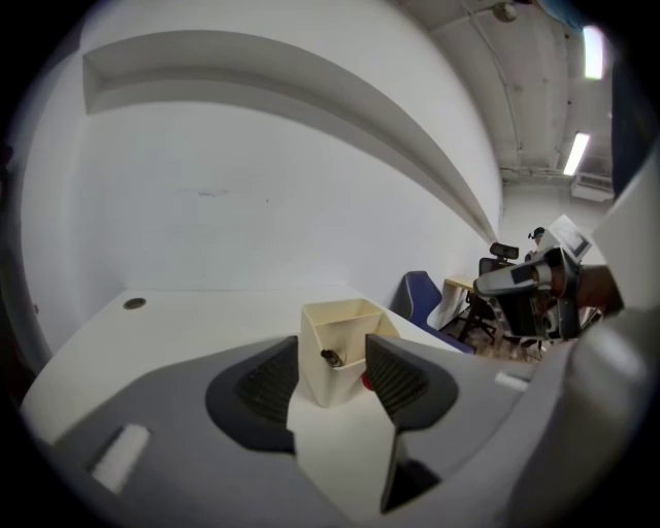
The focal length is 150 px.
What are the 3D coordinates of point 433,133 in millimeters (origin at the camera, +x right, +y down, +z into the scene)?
(452, -574, 493)

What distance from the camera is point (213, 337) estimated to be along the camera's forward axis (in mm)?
228

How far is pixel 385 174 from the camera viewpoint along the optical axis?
62.0 centimetres

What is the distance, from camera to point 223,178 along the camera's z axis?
0.348 m

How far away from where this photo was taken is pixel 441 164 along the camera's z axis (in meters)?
0.685

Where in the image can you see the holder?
(340,356)

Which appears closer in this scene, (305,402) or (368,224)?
(305,402)

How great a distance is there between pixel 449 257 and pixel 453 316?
1.102 m

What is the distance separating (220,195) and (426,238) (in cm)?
106.1

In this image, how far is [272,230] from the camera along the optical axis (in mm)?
454

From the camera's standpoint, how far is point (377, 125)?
0.523 m

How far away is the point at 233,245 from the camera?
1.333ft

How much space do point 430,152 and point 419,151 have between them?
0.193ft

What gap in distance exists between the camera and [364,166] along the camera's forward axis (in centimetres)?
55.9

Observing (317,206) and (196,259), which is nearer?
(196,259)

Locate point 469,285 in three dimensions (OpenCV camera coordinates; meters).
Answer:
(1.245, 0.200, 1.123)

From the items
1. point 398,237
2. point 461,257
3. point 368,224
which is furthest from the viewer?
point 461,257

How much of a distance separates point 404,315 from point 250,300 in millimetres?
733
